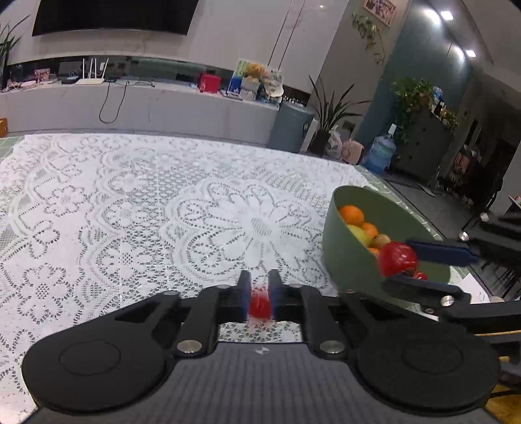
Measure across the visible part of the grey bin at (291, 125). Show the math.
Actual size ~ 23.9 cm
Edges: (274, 122), (305, 134)
Apparent size = sqrt((305 - 274)**2 + (134 - 122)**2) = 33 px
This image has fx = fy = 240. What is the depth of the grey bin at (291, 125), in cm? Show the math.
Depth = focal length * actual size / apparent size = 240 * 23.9 / 33 = 173.8 cm
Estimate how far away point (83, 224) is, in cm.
22.6
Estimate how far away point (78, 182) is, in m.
0.276
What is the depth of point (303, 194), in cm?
45.5
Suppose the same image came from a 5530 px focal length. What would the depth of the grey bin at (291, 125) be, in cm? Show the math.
Depth = focal length * actual size / apparent size = 5530 * 23.9 / 33 = 4005.1 cm
